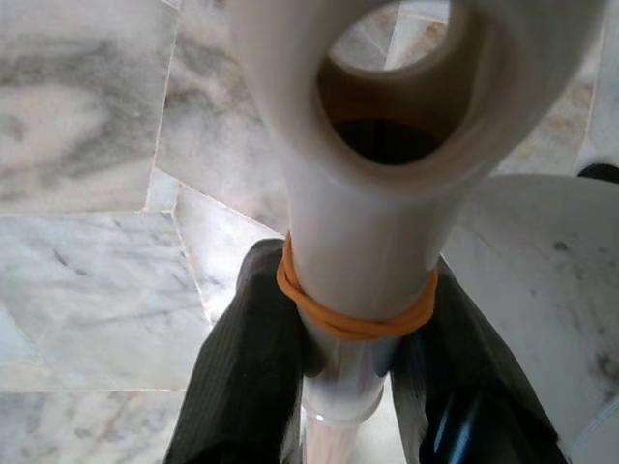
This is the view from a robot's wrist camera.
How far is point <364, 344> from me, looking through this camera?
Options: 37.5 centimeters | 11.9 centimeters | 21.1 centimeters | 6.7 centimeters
6.7 centimeters

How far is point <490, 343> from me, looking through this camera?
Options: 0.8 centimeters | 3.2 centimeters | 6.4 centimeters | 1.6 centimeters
6.4 centimeters

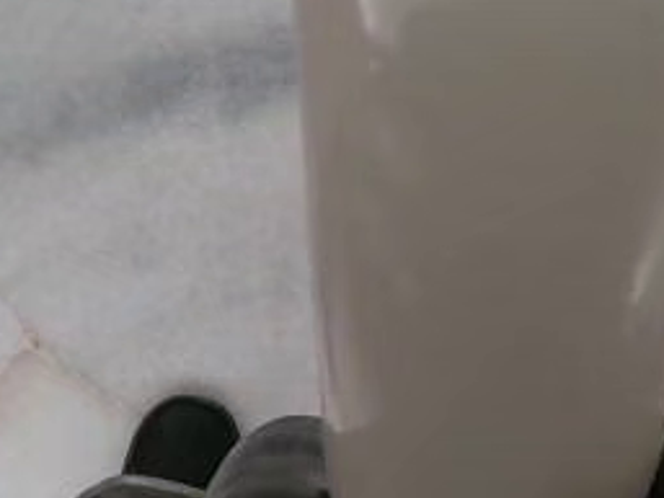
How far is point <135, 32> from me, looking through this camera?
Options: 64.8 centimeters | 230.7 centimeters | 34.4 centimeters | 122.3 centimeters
64.8 centimeters

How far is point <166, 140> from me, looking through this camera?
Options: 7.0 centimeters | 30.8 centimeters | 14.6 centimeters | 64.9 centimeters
64.9 centimeters

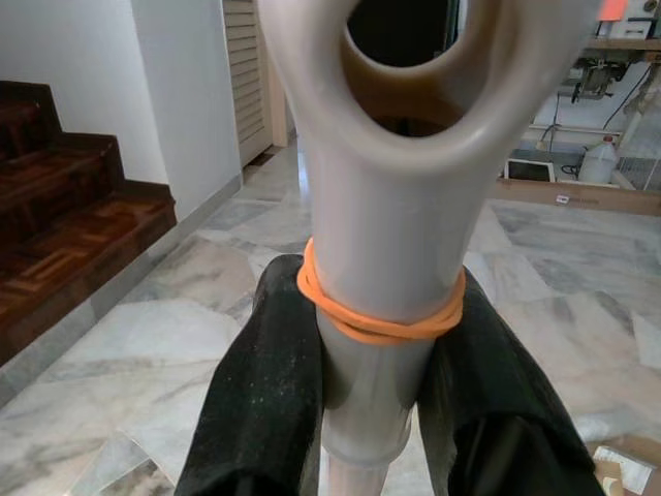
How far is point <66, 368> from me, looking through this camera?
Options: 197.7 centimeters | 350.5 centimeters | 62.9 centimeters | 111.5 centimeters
111.5 centimeters

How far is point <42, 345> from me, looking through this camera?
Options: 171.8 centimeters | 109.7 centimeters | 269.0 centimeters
109.7 centimeters

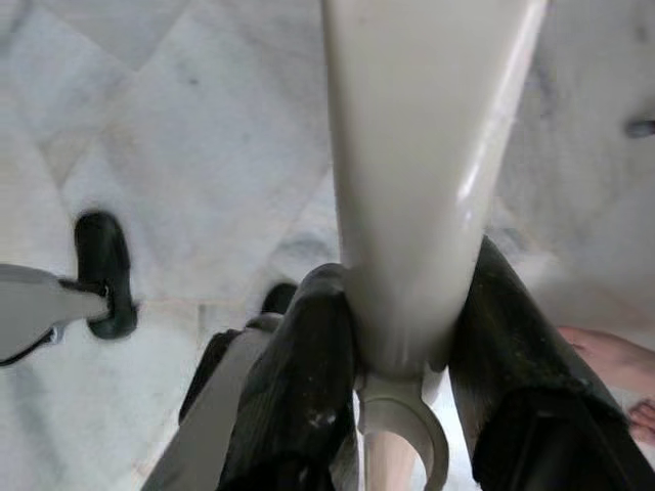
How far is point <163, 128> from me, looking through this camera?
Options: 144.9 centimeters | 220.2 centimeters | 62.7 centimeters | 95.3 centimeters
62.7 centimeters

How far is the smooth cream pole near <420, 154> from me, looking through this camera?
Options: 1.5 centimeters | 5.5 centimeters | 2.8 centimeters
5.5 centimeters

